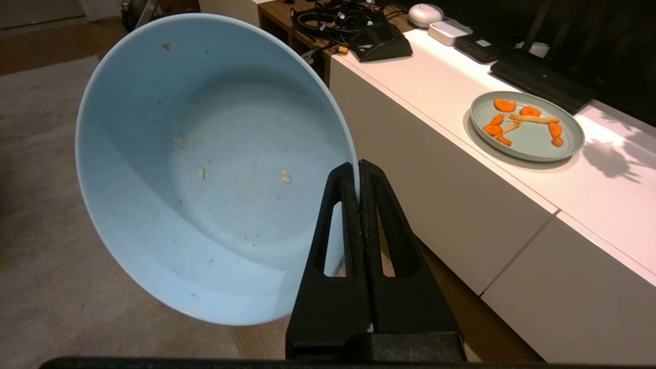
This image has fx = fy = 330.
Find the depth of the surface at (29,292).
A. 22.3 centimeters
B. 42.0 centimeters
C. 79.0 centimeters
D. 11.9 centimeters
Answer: C. 79.0 centimeters
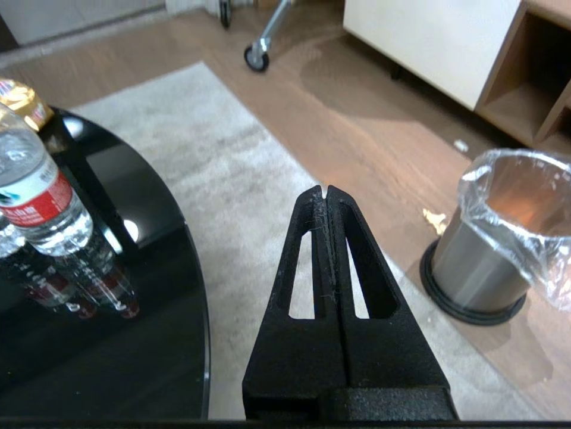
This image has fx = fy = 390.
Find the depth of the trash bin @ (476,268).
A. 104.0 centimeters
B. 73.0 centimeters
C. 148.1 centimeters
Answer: B. 73.0 centimeters
